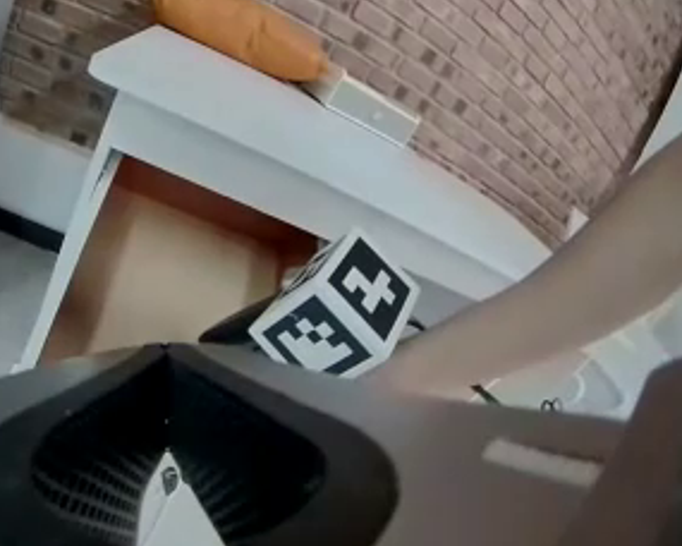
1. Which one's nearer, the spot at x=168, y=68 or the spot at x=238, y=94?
spot at x=168, y=68
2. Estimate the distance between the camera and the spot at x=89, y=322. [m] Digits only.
0.349
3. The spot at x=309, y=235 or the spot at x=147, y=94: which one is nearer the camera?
spot at x=147, y=94
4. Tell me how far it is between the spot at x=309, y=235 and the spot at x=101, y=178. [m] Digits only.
0.293
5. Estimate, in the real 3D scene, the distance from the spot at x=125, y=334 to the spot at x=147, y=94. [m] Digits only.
0.285
